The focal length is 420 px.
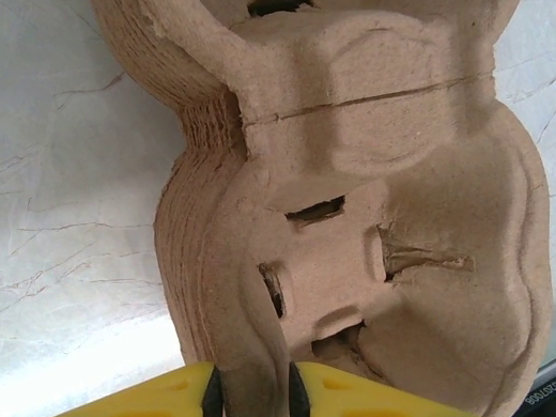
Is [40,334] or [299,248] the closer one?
[299,248]

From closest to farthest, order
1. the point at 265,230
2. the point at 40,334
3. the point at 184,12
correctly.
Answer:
the point at 184,12 < the point at 265,230 < the point at 40,334

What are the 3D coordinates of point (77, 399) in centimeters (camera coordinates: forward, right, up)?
(16.8, -8.5, -8.1)

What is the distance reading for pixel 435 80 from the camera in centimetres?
10.4

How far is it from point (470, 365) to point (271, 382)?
0.08 metres

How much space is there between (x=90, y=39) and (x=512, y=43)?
21.4 cm

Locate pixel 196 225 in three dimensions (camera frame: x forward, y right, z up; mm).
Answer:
(90, -18, -4)

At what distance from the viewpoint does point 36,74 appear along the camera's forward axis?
0.15 meters

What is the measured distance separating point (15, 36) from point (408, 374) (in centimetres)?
17.8

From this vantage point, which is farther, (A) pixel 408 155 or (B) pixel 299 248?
(B) pixel 299 248

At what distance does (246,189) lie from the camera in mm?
88

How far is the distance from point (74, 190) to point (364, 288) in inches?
4.54

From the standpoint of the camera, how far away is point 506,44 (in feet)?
0.77

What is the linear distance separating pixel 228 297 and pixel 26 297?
0.11 metres

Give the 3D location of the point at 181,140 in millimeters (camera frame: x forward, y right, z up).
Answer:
(172, -40, 28)

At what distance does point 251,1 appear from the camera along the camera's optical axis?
0.12 m

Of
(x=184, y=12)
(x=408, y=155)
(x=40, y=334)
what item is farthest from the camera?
(x=40, y=334)

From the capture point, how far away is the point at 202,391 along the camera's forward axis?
0.07 m

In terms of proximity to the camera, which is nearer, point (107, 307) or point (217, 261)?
point (217, 261)

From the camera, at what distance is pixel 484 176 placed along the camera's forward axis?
0.12 meters

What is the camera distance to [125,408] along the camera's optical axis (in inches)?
2.60

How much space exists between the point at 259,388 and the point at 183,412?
0.03m

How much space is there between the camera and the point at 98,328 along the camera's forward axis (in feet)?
0.55
